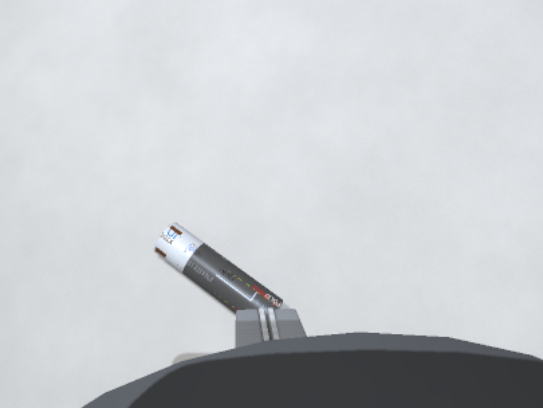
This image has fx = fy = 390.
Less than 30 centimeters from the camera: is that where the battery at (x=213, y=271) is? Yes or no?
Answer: yes
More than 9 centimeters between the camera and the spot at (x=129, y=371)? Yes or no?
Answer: yes
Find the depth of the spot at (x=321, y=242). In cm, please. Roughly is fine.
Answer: 20
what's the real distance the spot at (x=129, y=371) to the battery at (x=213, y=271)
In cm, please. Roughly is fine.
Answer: 7
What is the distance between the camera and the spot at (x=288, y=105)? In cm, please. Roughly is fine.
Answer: 21
